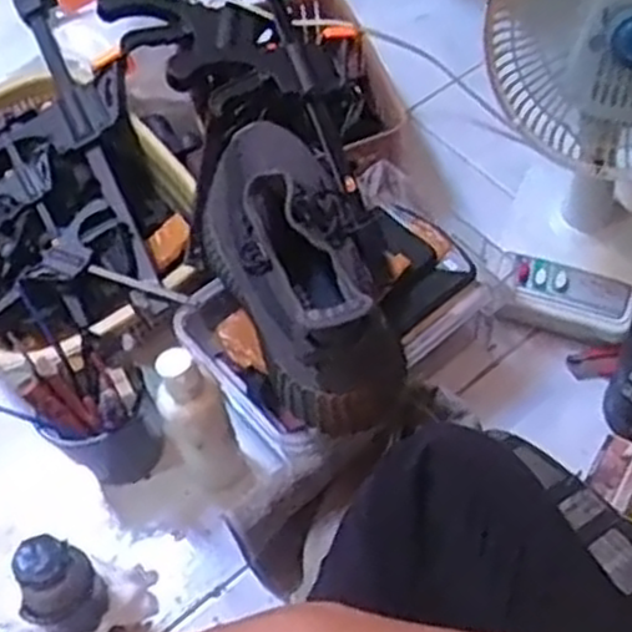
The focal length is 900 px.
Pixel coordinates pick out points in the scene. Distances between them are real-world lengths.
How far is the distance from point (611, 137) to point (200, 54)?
0.418 m

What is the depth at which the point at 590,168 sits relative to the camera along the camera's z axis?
69.7 cm

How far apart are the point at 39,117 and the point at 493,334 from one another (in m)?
0.480

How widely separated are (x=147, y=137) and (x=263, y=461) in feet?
1.121

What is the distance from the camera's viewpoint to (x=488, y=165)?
90.4 cm

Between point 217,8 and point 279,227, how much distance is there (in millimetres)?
378

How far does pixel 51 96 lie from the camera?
0.890 m

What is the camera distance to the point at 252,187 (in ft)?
2.241

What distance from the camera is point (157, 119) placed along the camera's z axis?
0.911 metres

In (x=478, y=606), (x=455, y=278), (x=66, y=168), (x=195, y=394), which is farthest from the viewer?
(x=66, y=168)

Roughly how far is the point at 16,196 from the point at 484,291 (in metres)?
0.430

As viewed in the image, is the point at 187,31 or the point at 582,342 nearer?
the point at 582,342

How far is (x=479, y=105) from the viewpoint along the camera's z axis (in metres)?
0.902

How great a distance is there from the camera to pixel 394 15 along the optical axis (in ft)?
3.581

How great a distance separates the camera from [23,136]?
870 mm

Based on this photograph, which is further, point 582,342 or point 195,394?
point 582,342

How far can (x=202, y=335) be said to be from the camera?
85.5 centimetres

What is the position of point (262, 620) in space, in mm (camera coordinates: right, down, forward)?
(-29, 165, 495)

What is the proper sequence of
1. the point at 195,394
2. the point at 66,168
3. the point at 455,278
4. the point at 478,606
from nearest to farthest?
the point at 478,606
the point at 195,394
the point at 455,278
the point at 66,168

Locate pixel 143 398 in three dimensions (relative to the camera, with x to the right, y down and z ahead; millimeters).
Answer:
(-136, 65, 727)

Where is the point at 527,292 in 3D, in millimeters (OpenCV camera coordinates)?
(188, -21, 784)

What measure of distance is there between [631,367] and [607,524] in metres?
0.120

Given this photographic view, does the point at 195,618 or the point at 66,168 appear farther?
the point at 66,168
